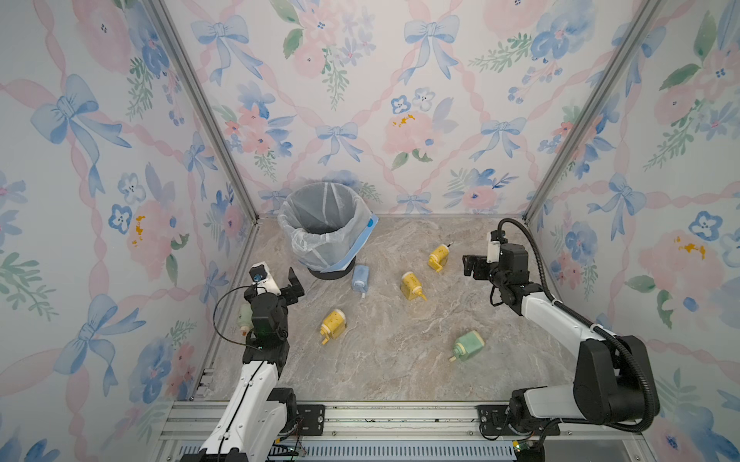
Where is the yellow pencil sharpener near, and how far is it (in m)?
(333, 326), 0.848 m
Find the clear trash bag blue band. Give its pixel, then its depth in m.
(330, 223), 1.031 m
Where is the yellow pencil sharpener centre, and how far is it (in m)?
(411, 286), 0.932 m
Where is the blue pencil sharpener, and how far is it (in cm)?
(361, 273), 95.9 cm
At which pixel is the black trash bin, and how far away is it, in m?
(326, 276), 1.034 m
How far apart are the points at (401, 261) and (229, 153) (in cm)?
73.2
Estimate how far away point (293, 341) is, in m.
0.90
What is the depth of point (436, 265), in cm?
100.4
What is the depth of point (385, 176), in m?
1.12
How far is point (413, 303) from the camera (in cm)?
97.7
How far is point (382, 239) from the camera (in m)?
1.16
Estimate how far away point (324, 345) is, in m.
0.88
